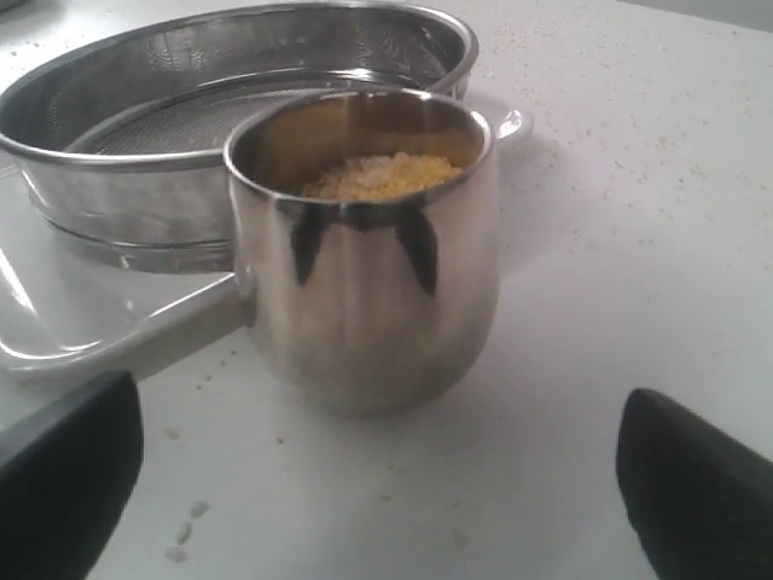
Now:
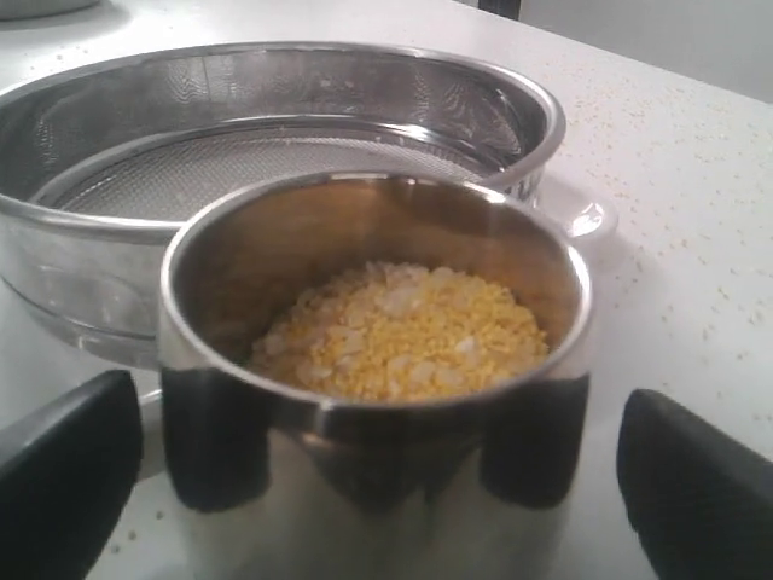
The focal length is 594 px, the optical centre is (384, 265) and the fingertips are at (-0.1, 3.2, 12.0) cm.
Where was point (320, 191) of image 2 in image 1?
[312, 109]
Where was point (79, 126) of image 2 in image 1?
[75, 104]
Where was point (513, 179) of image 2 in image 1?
[441, 89]
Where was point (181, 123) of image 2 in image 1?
[156, 93]
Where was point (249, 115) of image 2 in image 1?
[213, 79]
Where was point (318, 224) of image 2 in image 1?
[312, 133]
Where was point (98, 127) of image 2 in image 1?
[90, 103]
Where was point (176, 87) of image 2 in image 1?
[146, 62]
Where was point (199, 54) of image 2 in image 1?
[167, 29]
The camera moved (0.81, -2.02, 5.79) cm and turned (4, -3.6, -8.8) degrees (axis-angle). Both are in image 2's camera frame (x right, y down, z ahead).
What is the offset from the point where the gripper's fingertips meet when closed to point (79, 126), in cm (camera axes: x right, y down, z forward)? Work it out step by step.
In image 1: (75, 104)
Lens distortion: small
Corrected for the turn = (75, 104) rotated by (-4, 3.6, 8.8) degrees = (149, 111)
Parallax in x = 149 - 79 = 70 px
Pixels from centre = 149 - 384 = -235 px
Depth = (focal length * move right - pixels from centre * move ahead) / parallax = (594 * 0.81 - (-235) * 5.79) / 70 = (481.14 - (-1360.65)) / 70 = 1841.79 / 70 = 26.3 cm
Right of the camera = (x - centre x) * depth / focal length = (79 - 384) * 26.3 / 594 = -13.5 cm
Down from the camera = (y - centre y) * depth / focal length = (126 - 265) * 26.3 / 594 = -6.2 cm
From the fingertips = (right, down, depth) - fingertips = (-13.5, -6.2, 26.3) - (-0.1, 3.2, 12.0) = (-13.4, -9.4, 14.3) cm
Would closing now pinch that exact spot? no
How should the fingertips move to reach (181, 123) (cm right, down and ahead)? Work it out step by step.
In image 1: (156, 93)
Lens distortion: small
Corrected for the turn = (156, 93) rotated by (-4, 3.6, 8.8) degrees = (226, 111)
Parallax in x = 226 - 181 = 45 px
Pixels from centre = 226 - 384 = -158 px
Depth = (focal length * move right - pixels from centre * move ahead) / parallax = (594 * 0.81 - (-158) * 5.79) / 45 = (481.14 - (-914.82)) / 45 = 1395.96 / 45 = 31.0 cm
Right of the camera ≈ -10.5 cm
Down from the camera ≈ -7.3 cm
From the fingertips = (right, down, depth) - fingertips = (-10.5, -7.3, 31.0) - (-0.1, 3.2, 12.0) = (-10.4, -10.5, 19.0) cm
Would closing now pinch that exact spot? no
